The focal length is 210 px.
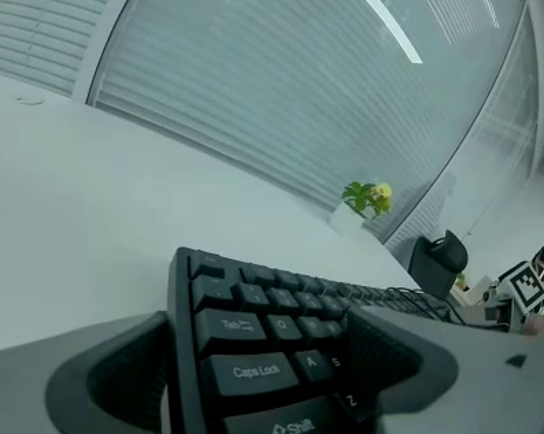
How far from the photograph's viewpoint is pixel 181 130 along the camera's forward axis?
1.195 ft

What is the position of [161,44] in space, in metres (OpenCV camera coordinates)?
(-0.188, -0.299, 0.263)

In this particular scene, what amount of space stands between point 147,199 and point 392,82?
0.615 m

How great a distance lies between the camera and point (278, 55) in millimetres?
340

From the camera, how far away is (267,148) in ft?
1.481

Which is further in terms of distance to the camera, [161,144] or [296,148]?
[296,148]

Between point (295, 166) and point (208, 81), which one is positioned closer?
point (208, 81)

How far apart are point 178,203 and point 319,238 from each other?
0.302 meters

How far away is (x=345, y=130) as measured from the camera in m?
0.488

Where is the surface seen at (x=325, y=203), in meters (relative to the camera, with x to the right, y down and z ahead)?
(0.161, -0.041, 0.614)

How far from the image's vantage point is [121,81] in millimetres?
272

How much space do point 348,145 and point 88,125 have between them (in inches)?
22.75

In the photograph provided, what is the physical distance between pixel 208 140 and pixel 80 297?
355 mm

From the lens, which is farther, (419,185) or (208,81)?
(419,185)

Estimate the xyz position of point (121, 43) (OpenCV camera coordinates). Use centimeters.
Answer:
(-25.1, -29.5, 23.2)

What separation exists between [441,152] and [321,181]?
1.853ft

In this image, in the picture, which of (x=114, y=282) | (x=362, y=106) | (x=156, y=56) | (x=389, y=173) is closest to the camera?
(x=114, y=282)

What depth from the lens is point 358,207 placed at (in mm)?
476

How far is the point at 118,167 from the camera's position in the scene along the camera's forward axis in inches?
9.63

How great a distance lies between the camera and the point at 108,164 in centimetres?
23.7

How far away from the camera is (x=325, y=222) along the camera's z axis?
1.769ft

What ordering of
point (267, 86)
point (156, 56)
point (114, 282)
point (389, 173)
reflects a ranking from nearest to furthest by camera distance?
point (114, 282) < point (156, 56) < point (267, 86) < point (389, 173)

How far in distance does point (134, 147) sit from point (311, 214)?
16.53 inches
